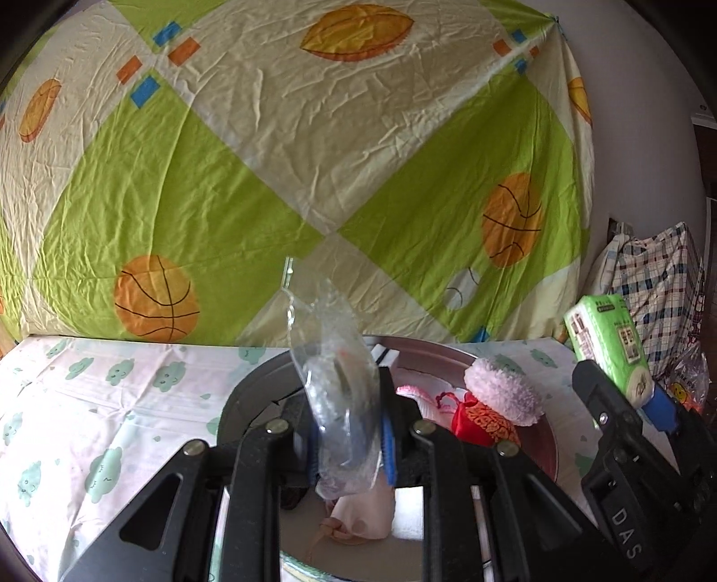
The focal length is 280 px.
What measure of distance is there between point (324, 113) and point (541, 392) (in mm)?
464

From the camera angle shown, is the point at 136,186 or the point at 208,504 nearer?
the point at 208,504

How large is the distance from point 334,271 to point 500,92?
383 millimetres

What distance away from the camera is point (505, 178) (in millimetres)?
345

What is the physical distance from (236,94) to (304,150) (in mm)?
115

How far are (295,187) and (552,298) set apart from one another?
476 mm

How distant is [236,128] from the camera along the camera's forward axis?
246 millimetres

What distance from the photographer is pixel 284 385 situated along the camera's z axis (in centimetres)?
27.6

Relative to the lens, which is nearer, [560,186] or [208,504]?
[208,504]

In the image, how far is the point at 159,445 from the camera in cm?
19.6

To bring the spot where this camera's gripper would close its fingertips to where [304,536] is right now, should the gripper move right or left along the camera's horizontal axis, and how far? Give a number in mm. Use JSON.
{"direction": "left", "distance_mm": 30}

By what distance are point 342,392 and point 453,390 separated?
10.09 inches

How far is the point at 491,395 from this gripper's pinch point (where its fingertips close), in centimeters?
12.2

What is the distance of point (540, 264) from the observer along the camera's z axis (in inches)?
16.06

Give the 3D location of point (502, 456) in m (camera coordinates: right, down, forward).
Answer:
(0.044, 0.044, 0.061)

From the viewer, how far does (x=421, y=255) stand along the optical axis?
15.06 inches

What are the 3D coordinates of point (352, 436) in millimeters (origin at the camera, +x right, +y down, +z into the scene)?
(1, 44, 84)

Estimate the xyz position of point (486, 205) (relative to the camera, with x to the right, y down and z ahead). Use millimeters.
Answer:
(207, -153, 361)

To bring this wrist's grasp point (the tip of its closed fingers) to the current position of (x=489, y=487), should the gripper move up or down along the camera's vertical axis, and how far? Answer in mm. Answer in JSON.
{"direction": "down", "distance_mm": 18}

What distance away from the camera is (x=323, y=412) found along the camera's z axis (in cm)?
8.3

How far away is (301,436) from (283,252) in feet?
0.92

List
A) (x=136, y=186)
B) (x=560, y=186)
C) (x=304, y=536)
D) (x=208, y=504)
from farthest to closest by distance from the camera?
1. (x=560, y=186)
2. (x=136, y=186)
3. (x=304, y=536)
4. (x=208, y=504)

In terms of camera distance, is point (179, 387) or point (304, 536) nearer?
point (304, 536)

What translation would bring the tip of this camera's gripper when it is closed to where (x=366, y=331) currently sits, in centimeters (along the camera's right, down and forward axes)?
(2.4, 0.4, 28.5)

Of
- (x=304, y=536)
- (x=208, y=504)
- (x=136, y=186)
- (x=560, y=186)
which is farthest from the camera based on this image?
(x=560, y=186)

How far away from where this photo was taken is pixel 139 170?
0.23m

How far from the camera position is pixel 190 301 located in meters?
0.33
